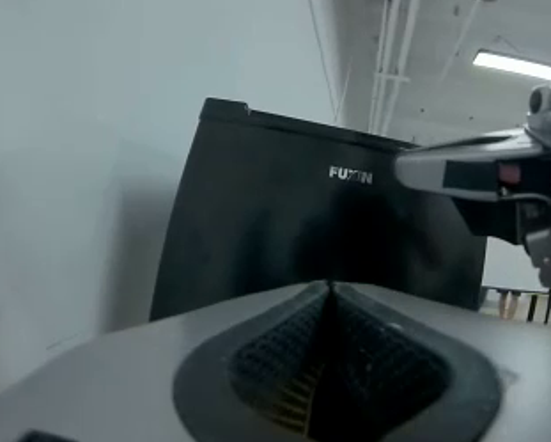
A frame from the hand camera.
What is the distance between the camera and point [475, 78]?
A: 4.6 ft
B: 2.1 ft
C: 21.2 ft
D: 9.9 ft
D
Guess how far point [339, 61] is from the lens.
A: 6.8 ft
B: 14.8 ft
A
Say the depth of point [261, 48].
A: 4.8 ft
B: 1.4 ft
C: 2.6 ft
C
